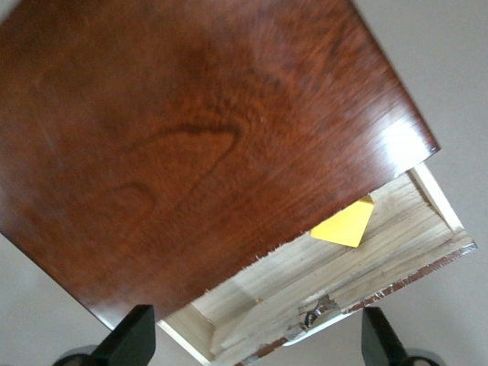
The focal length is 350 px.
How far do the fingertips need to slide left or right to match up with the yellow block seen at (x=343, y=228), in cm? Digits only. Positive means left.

-6.9

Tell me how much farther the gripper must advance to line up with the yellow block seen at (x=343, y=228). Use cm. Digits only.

16.8

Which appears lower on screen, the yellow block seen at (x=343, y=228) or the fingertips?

the fingertips

